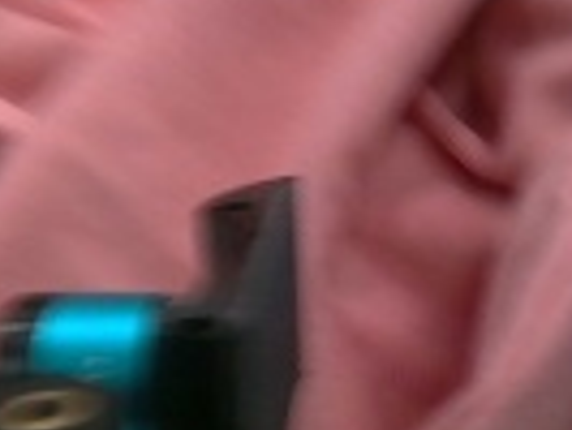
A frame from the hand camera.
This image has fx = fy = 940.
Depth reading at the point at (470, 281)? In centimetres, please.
About 14.8 cm
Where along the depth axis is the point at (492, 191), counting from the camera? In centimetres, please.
About 16.0 cm
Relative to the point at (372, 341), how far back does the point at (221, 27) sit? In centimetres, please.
About 2.9 cm
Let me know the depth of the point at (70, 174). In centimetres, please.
About 15.0 cm
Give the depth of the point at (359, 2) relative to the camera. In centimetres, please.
About 17.4 cm
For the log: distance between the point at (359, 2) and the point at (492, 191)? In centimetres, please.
About 4.4 cm
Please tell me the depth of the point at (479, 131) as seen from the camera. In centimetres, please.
About 16.9 cm
